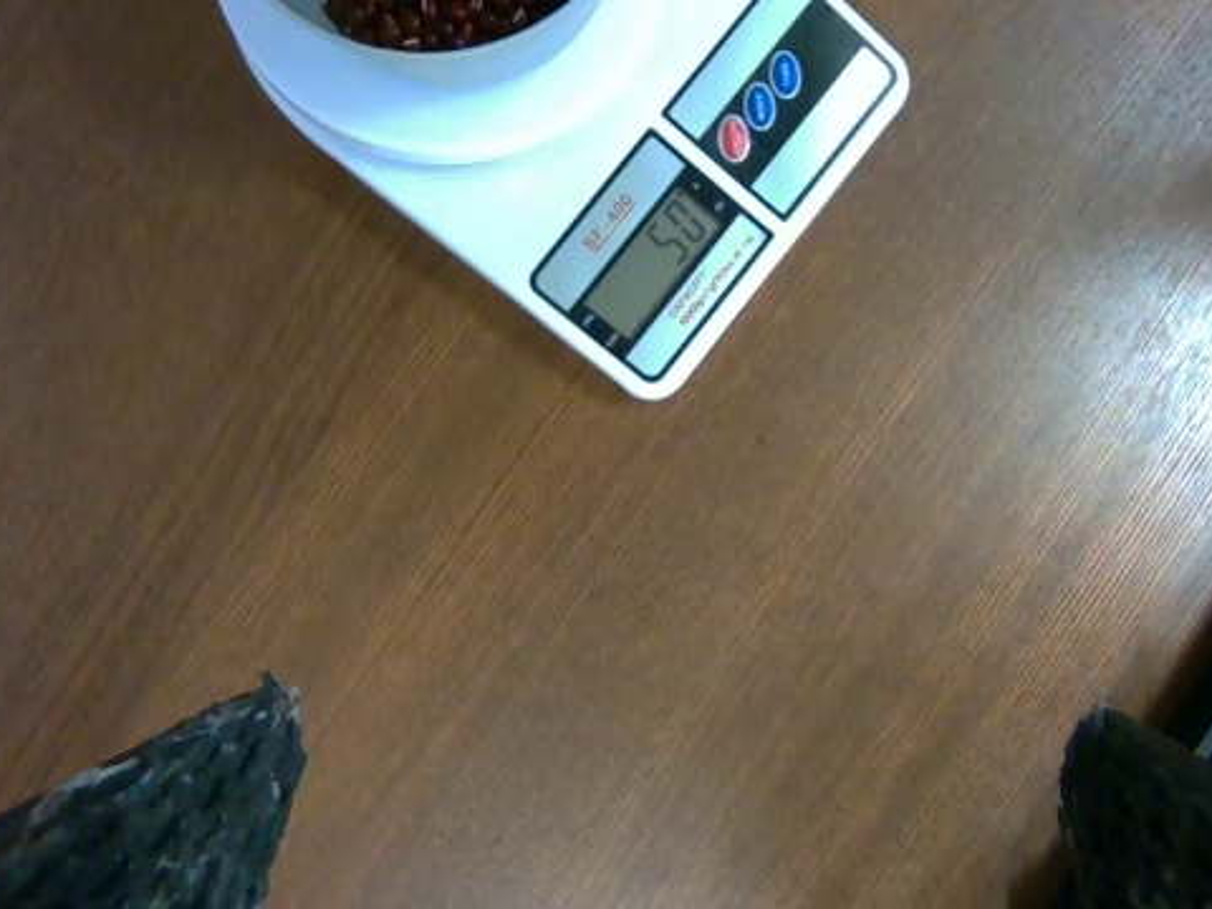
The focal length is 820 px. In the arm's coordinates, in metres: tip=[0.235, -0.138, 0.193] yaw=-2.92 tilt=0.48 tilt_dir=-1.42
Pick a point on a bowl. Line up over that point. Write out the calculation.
Bowl: at (506, 59)
Spot straight below the gripper: (672, 562)
Gap right in the image ≈ -0.050 m
Gap up in the image ≈ 0.149 m
Image right, in the arm's axes = (cos(yaw), sin(yaw)) = (cos(-2.92), sin(-2.92)) = (-0.976, -0.220)
Image up, in the arm's axes = (-sin(yaw), cos(yaw)) = (0.220, -0.976)
Move = gap right × image right + gap up × image up = -0.050 × (-0.976, -0.220) + 0.149 × (0.220, -0.976) = (0.082, -0.134) m
Goal = tip + move = (0.235, -0.138) + (0.082, -0.134) = (0.317, -0.272) m
Distance to move = √(0.082² + (-0.134)²) = 0.157 m
Already lined up (within 0.02 m)? 0.157 ≥ 0.02, so no
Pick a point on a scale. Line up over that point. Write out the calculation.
Scale: at (624, 178)
Spot straight below the gripper: (672, 562)
Gap right in the image ≈ -0.018 m
Gap up in the image ≈ 0.132 m
Image right, in the arm's axes = (cos(yaw), sin(yaw)) = (cos(-2.92), sin(-2.92)) = (-0.976, -0.220)
Image up, in the arm's axes = (-sin(yaw), cos(yaw)) = (0.220, -0.976)
Move = gap right × image right + gap up × image up = -0.018 × (-0.976, -0.220) + 0.132 × (0.220, -0.976) = (0.047, -0.125) m
Goal = tip + move = (0.235, -0.138) + (0.047, -0.125) = (0.282, -0.263) m
Distance to move = √(0.047² + (-0.125)²) = 0.134 m
Already lined up (within 0.02 m)? 0.134 ≥ 0.02, so no
